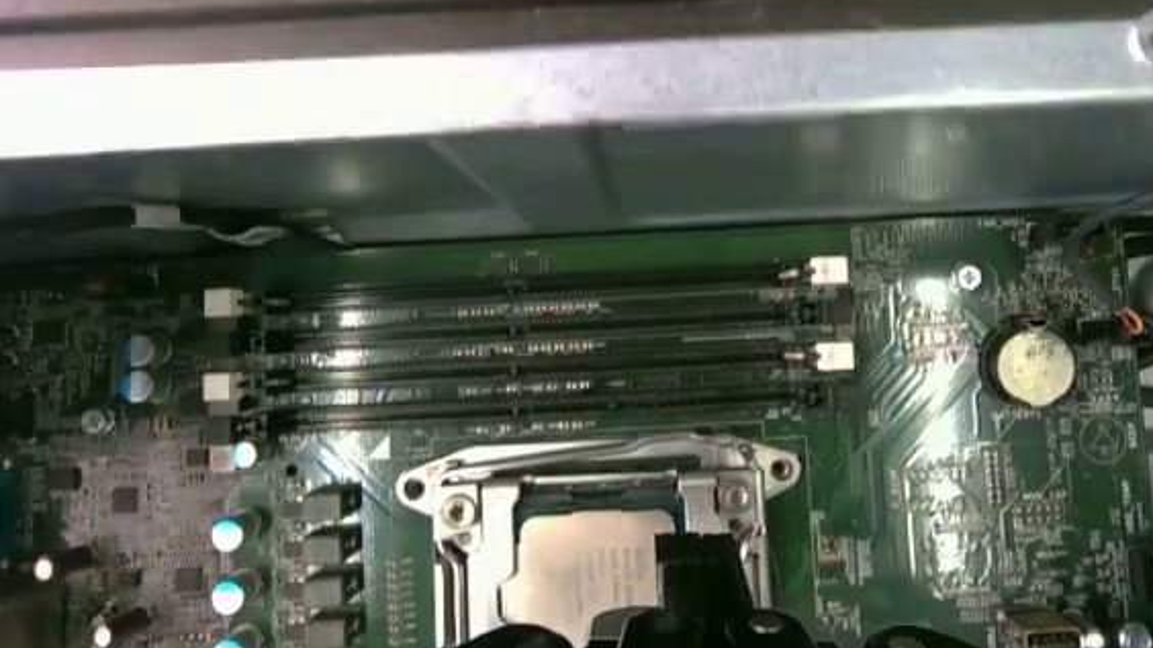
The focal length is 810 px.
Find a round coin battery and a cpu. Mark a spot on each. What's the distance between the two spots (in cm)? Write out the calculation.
Round coin battery: at (1027, 360), depth ~ 20.6 cm
Cpu: at (583, 579), depth ~ 19.8 cm
Offset in the image plane ~ 12.4 cm
Depth offset = 20.6 - 19.8 = 0.8 cm
Straight-line distance = sqrt(offset in the image plane**2 + depth offset**2) = sqrt(12.4**2 + 0.8**2) = 12.4 cm
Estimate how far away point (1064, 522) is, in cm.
20.8
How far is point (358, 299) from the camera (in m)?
0.21
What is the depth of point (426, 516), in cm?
20.6
